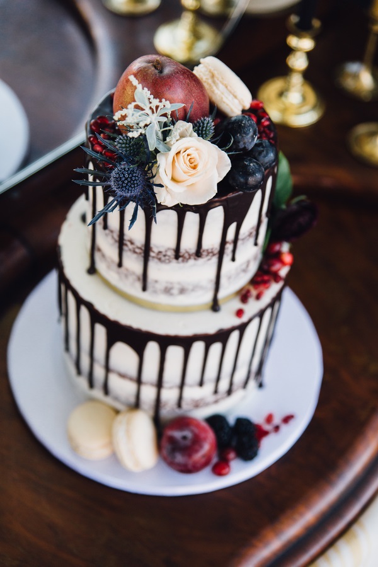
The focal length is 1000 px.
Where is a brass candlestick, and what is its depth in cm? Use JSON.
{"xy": [293, 86], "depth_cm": 103.4}
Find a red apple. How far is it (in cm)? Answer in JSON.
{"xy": [163, 85], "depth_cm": 63.7}
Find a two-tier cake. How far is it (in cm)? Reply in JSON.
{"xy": [172, 242], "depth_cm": 67.5}
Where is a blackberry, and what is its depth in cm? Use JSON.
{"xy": [245, 439], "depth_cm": 77.5}
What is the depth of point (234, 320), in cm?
73.0
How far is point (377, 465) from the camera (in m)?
0.813
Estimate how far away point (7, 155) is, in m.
0.858
